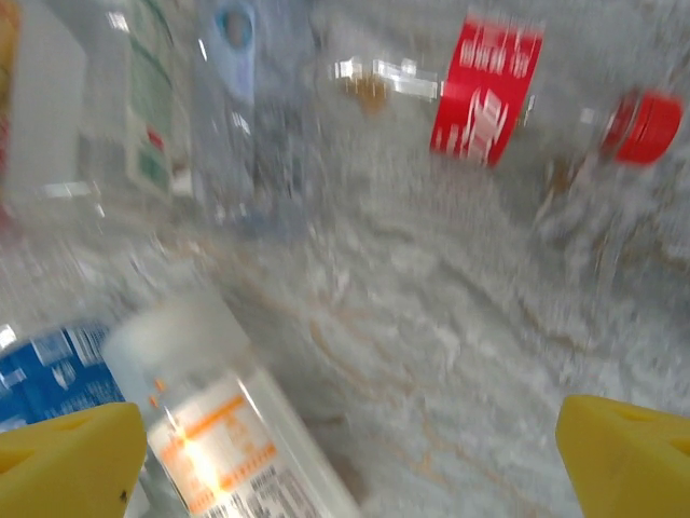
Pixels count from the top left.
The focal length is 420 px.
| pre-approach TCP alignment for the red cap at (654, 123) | Right: 12.2cm, up: 5.0cm. |
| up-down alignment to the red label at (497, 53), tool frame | Up: 7.5cm. |
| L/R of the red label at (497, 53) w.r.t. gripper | Right. |
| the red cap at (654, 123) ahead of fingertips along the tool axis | 10.3cm. |
